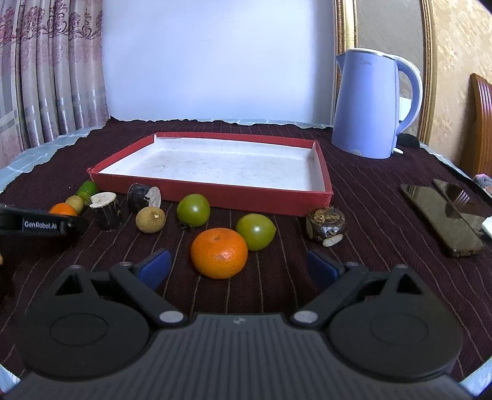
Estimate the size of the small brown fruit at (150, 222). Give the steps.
True size ≈ 2.6 cm
Edge pixels: (150, 206), (150, 233)
Apparent size = 233 - 206 = 27 px
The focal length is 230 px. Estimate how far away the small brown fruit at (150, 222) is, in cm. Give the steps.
Depth = focal length · true size / apparent size = 230 · 2.6 / 27 = 22.1 cm
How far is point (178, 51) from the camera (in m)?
0.886
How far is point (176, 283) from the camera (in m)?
0.166
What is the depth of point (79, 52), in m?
0.844
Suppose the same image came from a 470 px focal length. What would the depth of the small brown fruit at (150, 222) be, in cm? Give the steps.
Depth = focal length · true size / apparent size = 470 · 2.6 / 27 = 45.3 cm
